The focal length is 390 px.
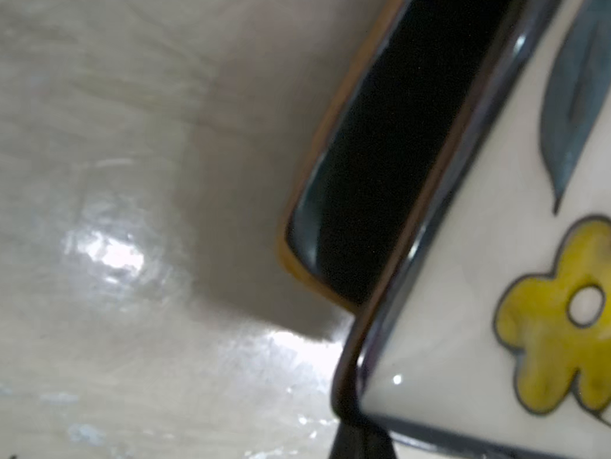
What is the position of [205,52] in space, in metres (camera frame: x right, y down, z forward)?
(-0.019, -0.032, 0.078)

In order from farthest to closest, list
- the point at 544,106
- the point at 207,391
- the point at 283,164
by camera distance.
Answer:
the point at 207,391 > the point at 283,164 > the point at 544,106

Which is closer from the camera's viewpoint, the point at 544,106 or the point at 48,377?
the point at 544,106

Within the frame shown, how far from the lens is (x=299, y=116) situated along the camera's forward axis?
0.085m

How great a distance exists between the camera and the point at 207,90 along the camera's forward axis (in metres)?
0.081

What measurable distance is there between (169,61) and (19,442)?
0.306 ft

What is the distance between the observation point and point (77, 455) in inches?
4.42

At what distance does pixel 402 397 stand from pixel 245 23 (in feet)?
0.242

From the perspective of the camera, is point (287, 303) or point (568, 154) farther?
point (287, 303)

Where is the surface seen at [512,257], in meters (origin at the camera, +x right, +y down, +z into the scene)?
(0.041, 0.005, 0.073)

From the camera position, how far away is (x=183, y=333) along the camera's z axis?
0.102 meters

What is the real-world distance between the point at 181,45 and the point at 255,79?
0.047 feet

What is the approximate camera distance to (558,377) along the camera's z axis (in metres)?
0.086

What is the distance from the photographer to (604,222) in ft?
0.253

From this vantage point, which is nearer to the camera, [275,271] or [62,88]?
[62,88]

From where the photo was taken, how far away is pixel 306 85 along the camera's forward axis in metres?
0.082

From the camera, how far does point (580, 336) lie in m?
0.086

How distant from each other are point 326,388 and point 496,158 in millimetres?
80

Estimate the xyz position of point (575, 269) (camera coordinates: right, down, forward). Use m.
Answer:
(0.060, 0.008, 0.080)

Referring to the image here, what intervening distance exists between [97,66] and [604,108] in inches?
3.74

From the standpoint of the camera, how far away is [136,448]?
114 mm

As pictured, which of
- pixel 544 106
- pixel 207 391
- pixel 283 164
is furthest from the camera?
pixel 207 391
